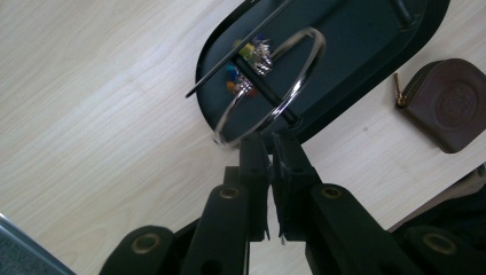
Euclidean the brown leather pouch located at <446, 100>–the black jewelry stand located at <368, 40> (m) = 0.115
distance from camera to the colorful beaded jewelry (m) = 0.273
